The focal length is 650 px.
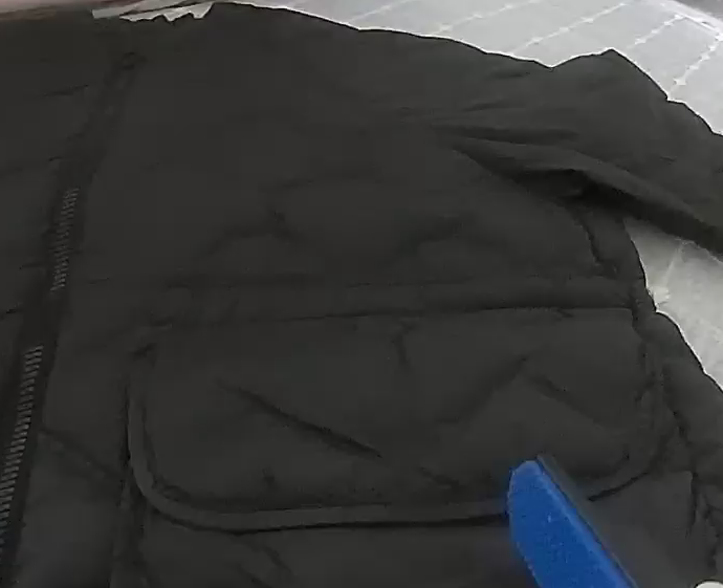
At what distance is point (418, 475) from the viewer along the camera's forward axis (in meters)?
0.204

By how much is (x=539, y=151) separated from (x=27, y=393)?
0.970ft

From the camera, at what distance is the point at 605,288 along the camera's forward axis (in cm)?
29.2

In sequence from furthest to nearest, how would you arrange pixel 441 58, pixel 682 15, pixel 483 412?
pixel 682 15 > pixel 441 58 > pixel 483 412

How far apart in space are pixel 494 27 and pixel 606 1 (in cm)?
29.8

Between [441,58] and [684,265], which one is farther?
[441,58]

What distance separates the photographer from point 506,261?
0.302 meters

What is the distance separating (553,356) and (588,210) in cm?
13.4

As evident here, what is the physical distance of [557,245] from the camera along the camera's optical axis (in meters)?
0.316

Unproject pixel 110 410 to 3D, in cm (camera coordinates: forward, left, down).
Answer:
(22.3, 9.1, 4.3)

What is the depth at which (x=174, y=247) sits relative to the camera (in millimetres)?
299

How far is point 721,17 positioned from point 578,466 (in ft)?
3.316

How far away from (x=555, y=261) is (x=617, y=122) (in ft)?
0.474

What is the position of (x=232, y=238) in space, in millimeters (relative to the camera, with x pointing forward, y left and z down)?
(308, 62, -27)

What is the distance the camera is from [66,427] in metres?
0.215

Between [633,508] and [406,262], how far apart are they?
0.487 ft

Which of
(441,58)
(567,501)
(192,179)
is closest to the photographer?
(567,501)

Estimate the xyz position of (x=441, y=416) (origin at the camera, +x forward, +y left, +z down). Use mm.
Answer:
(222, -28, 42)

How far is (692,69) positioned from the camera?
642mm

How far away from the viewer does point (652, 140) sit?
37.9 centimetres

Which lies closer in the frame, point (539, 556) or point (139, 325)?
point (539, 556)

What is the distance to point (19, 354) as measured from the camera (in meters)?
0.239

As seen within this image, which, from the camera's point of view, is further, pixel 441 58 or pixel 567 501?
pixel 441 58
